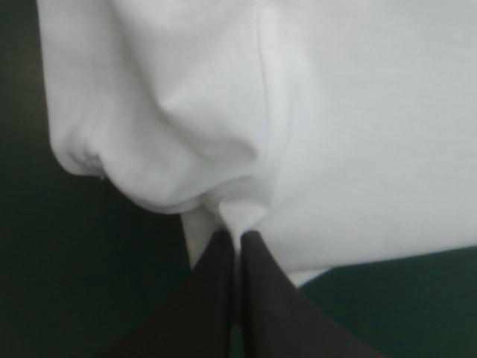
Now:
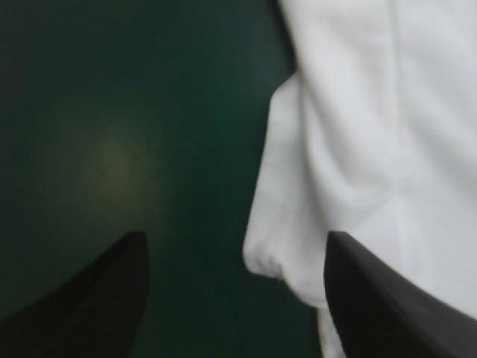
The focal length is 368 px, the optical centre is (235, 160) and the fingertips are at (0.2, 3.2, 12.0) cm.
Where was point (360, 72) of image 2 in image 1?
out of view
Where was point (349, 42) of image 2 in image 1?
out of view
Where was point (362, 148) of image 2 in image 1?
out of view
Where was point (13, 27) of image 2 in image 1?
out of view
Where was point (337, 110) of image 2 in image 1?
out of view
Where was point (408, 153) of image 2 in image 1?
out of view
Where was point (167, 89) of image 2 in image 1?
out of view
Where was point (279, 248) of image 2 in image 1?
[99, 131]
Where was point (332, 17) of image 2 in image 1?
out of view
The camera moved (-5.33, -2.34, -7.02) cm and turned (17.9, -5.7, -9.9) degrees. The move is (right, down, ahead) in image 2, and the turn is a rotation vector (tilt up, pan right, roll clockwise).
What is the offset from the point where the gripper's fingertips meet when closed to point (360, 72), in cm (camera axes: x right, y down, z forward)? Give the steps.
Same point in image 1: out of view, so can't triangulate
Depth ≈ 17.4 cm
Right of the camera = (x - centre x) * depth / focal length = (360 - 235) * 17.4 / 368 = 5.9 cm
Down from the camera = (y - centre y) * depth / focal length = (72 - 160) * 17.4 / 368 = -4.2 cm
Offset = (right, down, depth) - fingertips = (5.9, -4.2, 17.4) - (0.2, 3.2, 12.0) = (5.7, -7.4, 5.4) cm
Would closing now pinch that exact spot? no
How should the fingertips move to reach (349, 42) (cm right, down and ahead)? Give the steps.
Same point in image 1: out of view, so can't triangulate
Depth ≈ 17.4 cm
Right of the camera = (x - centre x) * depth / focal length = (349 - 235) * 17.4 / 368 = 5.4 cm
Down from the camera = (y - centre y) * depth / focal length = (42 - 160) * 17.4 / 368 = -5.6 cm
Offset = (right, down, depth) - fingertips = (5.4, -5.6, 17.4) - (0.2, 3.2, 12.0) = (5.2, -8.8, 5.4) cm
Would closing now pinch that exact spot? no
